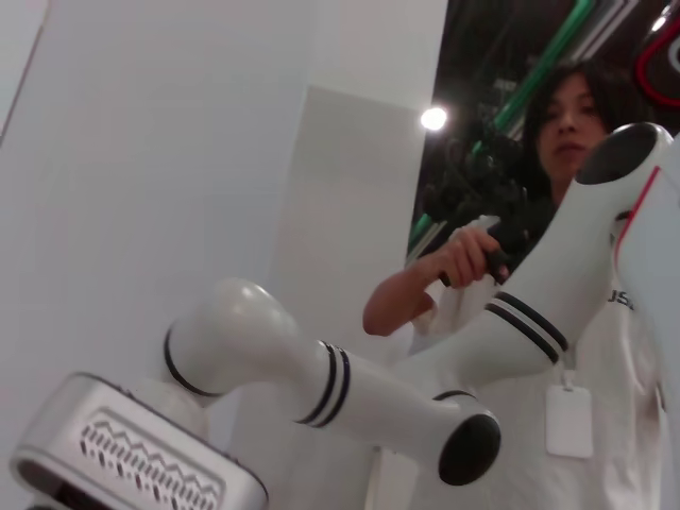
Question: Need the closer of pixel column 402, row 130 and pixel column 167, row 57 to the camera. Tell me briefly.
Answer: Pretty sure it's pixel column 167, row 57.

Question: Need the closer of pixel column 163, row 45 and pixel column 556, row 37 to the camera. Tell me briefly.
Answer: Pretty sure it's pixel column 163, row 45.

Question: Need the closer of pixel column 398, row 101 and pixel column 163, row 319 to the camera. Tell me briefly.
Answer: Pretty sure it's pixel column 163, row 319.

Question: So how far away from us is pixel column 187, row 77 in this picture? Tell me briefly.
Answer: Somewhere near 96 centimeters.

